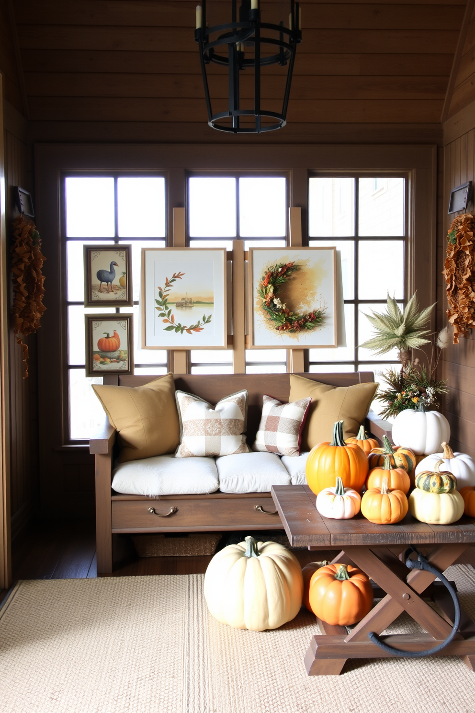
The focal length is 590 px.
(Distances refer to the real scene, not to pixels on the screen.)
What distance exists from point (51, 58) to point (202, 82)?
3.02ft

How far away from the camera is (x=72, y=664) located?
2.21 metres

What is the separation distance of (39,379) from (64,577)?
1332 mm

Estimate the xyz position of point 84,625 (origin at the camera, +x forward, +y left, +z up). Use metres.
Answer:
(2.48, 0.65, -1.14)

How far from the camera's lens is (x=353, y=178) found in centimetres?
395

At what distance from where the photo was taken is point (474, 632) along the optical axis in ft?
7.36

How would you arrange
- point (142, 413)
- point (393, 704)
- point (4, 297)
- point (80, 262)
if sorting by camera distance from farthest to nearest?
point (80, 262)
point (142, 413)
point (4, 297)
point (393, 704)

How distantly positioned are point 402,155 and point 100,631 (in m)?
3.29

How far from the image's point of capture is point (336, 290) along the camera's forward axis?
3.82 metres

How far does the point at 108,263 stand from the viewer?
3.84 m

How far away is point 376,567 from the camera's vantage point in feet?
7.00

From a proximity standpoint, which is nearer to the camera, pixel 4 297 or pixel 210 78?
pixel 4 297

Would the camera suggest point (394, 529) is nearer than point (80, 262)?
Yes

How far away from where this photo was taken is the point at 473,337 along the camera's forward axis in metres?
3.41

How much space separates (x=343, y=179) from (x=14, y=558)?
3094mm

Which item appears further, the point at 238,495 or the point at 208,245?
the point at 208,245

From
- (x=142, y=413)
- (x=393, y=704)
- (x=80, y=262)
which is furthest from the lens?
(x=80, y=262)

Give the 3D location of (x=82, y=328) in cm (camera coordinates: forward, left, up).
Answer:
(387, 103, 19)

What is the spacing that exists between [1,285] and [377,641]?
221 centimetres

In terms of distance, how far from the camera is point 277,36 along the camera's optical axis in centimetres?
173

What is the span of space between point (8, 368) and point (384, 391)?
218cm

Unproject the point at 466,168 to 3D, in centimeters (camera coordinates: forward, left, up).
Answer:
(354, -138, 113)

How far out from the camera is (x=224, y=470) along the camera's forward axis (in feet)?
10.1
